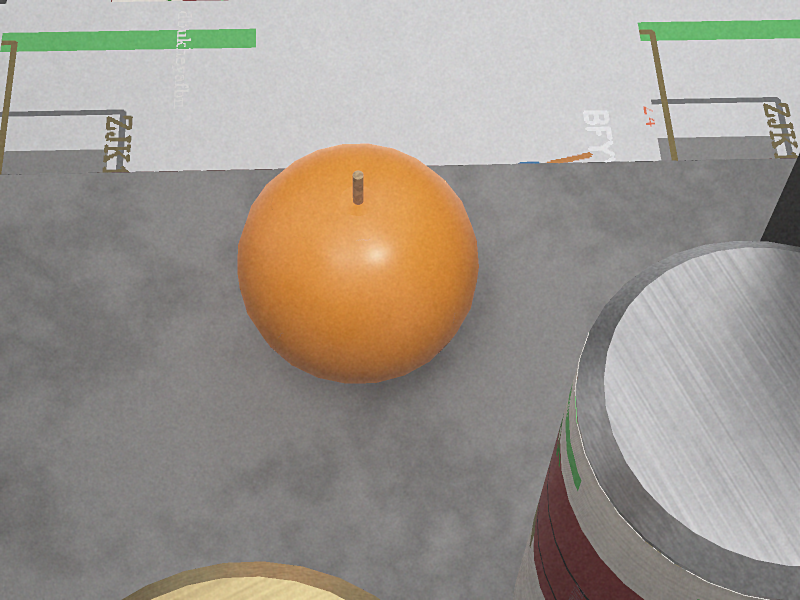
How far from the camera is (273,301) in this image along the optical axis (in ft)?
1.080

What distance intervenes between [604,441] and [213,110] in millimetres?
218

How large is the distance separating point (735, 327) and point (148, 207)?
204mm

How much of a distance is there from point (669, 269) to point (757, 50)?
20.8 centimetres

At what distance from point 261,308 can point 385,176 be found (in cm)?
4.3

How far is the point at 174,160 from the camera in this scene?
399mm

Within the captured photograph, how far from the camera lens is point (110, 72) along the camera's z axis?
415 millimetres

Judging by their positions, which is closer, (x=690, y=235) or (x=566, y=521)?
(x=566, y=521)

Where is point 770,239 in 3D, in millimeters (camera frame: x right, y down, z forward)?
(72, -12, 271)

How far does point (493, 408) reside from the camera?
361mm

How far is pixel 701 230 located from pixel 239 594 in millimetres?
213

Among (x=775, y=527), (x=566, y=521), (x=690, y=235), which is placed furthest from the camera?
(x=690, y=235)

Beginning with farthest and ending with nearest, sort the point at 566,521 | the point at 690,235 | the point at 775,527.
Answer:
the point at 690,235
the point at 566,521
the point at 775,527

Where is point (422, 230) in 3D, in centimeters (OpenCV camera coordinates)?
(0.5, -1.6, 32.7)

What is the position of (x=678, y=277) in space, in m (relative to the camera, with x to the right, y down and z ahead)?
(0.048, -0.004, 0.239)

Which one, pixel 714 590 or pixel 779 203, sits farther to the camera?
pixel 779 203

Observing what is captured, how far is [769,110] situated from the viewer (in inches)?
16.28

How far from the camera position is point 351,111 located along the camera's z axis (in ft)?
1.343

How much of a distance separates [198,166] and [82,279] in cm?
4.8

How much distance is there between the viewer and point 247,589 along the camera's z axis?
221mm

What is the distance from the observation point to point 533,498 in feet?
1.144

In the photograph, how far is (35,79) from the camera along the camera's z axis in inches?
16.25
